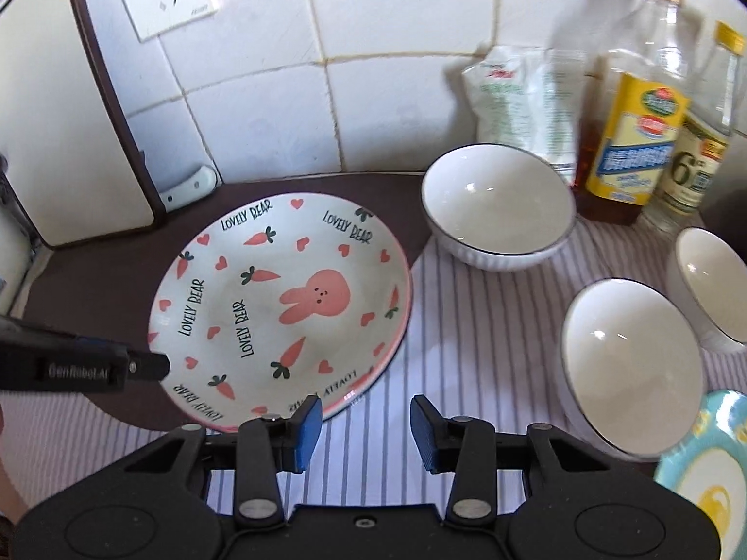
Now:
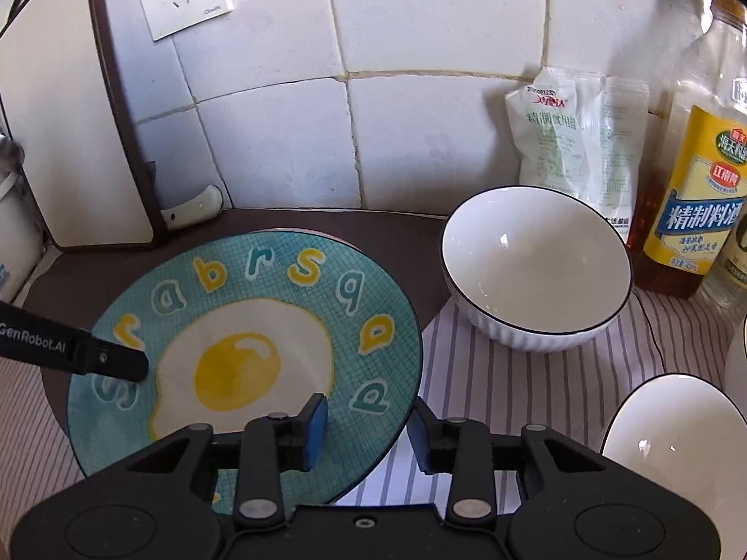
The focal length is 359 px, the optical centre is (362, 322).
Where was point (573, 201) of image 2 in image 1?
[524, 153]
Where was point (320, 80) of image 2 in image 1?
[301, 66]
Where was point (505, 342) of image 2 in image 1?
[480, 266]
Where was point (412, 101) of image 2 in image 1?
[383, 79]
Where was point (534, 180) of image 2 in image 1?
[489, 138]
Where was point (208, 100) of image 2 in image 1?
[196, 90]
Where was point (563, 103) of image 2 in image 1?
[511, 74]
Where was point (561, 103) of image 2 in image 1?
[509, 75]
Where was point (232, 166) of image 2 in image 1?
[222, 147]
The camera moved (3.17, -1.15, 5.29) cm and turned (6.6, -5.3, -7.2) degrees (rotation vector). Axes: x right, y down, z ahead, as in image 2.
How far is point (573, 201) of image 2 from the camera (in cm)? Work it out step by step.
Same point in image 1: (524, 153)
Lens distortion: too large to triangulate
Depth ≈ 20.4 cm
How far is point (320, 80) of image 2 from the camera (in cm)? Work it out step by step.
Same point in image 1: (301, 66)
Lens distortion: too large to triangulate
Depth ≈ 23.9 cm
